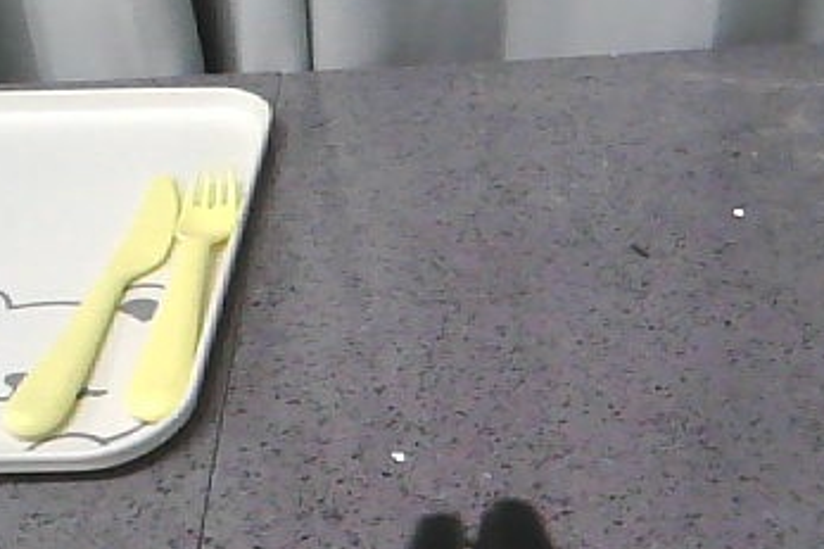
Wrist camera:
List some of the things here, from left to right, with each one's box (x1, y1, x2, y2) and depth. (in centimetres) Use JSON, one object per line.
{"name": "yellow plastic knife", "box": [2, 176, 178, 440], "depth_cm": 42.1}
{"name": "yellow plastic fork", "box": [126, 173, 242, 423], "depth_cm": 51.2}

